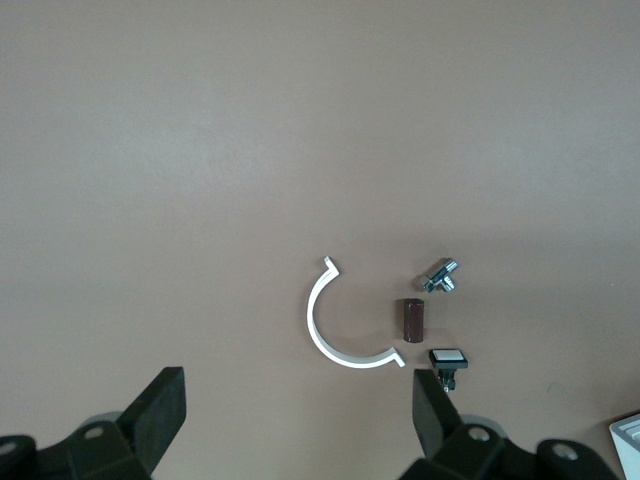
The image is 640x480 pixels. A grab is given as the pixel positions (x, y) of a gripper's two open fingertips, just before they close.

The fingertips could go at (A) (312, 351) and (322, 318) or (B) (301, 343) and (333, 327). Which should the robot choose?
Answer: B

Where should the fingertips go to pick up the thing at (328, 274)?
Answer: [[312, 345], [329, 334]]

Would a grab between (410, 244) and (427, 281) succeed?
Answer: No

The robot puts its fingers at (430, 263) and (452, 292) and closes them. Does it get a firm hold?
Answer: Yes

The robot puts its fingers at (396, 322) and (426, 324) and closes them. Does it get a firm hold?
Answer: Yes

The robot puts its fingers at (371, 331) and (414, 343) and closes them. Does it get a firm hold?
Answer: No

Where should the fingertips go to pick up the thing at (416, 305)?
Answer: [[397, 318], [427, 318]]

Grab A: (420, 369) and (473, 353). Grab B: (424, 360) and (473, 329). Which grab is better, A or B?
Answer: A

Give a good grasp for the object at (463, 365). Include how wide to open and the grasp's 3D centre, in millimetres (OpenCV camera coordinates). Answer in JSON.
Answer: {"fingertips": [[434, 374], [467, 350]], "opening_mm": 64, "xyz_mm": [197, 183, 596]}

